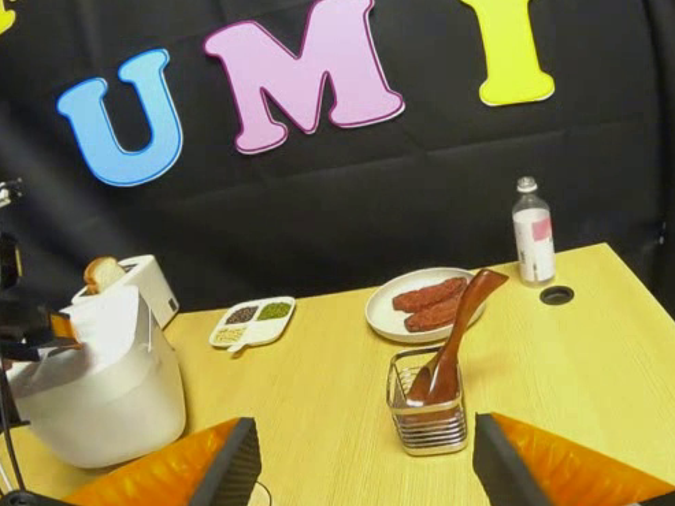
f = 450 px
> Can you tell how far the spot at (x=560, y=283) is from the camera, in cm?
Looks like 63.7 cm.
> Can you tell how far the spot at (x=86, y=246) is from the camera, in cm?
Looks like 95.8 cm.
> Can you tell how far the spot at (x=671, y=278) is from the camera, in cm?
Looks like 82.5 cm.
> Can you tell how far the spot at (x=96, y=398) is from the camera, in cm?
Looks like 44.2 cm.
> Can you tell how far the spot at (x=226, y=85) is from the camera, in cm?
Looks like 80.3 cm.
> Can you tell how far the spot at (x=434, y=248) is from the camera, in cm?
Looks like 90.7 cm.
